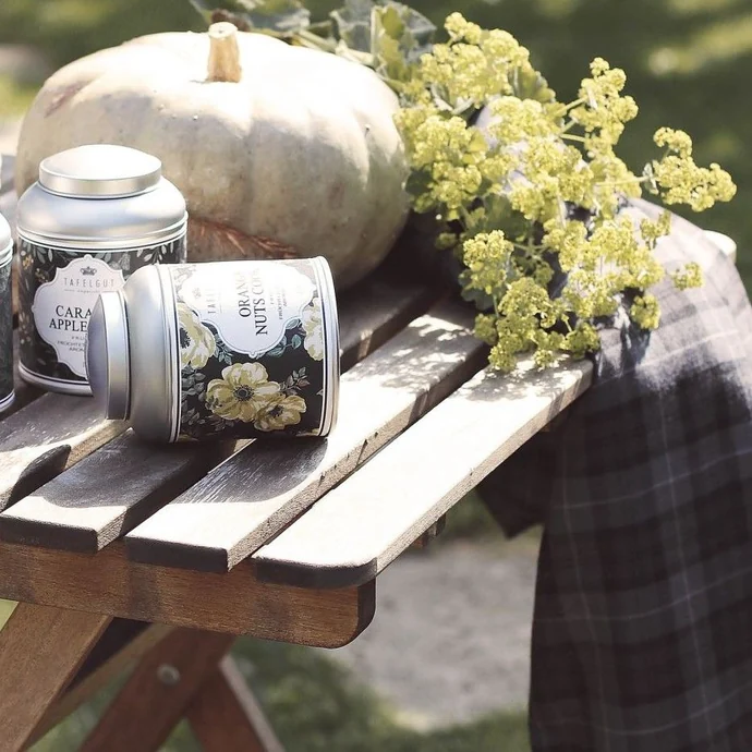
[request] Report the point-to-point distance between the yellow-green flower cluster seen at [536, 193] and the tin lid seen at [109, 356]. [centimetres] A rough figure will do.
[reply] 28
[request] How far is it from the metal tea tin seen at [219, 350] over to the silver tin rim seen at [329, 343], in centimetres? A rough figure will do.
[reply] 5
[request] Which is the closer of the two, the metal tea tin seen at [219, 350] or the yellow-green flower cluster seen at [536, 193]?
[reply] metal tea tin
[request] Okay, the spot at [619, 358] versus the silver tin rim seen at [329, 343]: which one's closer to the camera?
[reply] silver tin rim seen at [329, 343]
